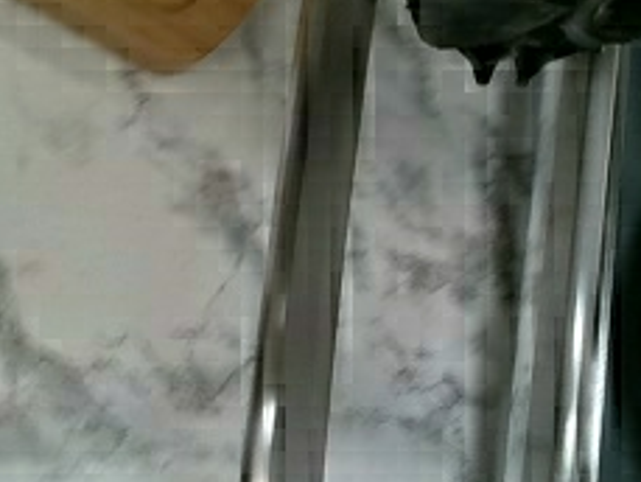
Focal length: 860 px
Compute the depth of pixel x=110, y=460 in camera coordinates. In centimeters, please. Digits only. 28.4
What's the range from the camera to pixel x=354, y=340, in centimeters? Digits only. 32.7
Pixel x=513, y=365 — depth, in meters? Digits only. 0.340
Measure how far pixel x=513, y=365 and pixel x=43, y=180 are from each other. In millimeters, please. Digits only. 188
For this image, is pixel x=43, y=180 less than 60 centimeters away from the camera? yes
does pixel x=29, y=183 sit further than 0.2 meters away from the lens yes
